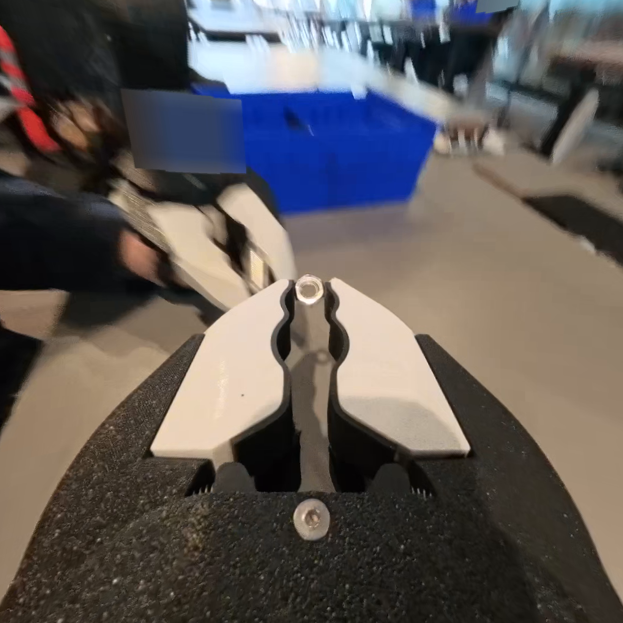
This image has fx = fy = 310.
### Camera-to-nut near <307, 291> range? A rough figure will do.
0.14 meters

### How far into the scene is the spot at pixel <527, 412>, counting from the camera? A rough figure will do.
0.22 meters

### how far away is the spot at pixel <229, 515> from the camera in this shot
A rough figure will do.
0.05 meters

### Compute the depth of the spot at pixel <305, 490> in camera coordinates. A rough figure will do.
0.18 meters

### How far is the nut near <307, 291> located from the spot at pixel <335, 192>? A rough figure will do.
0.29 meters

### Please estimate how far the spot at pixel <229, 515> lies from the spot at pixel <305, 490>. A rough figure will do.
0.15 meters

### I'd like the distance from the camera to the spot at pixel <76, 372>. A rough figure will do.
0.23 meters

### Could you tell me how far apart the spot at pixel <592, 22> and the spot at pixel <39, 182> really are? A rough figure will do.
5.46 meters

